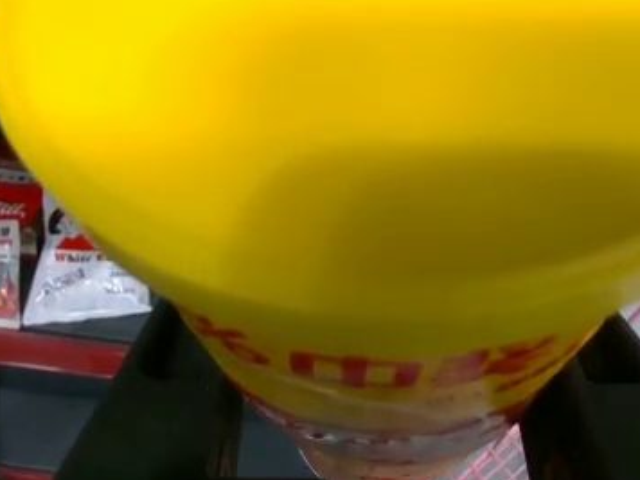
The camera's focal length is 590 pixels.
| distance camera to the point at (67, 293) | 65 cm |
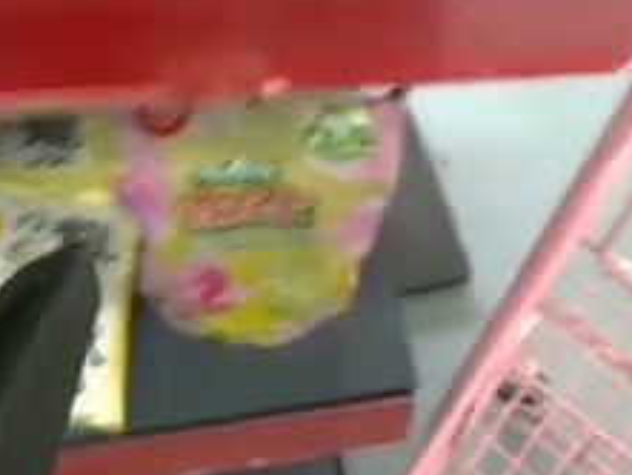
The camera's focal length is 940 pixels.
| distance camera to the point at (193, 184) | 56 cm |
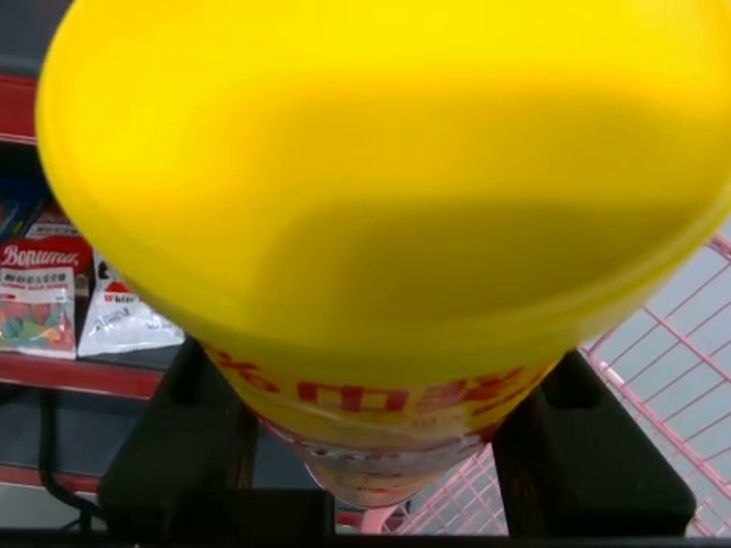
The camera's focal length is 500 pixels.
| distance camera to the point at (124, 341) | 62 cm |
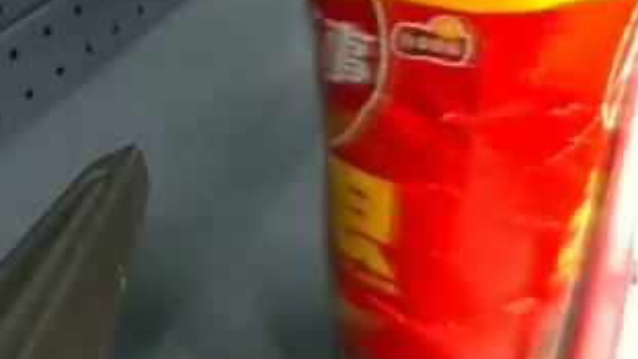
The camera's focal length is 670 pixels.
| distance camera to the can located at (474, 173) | 12 cm |
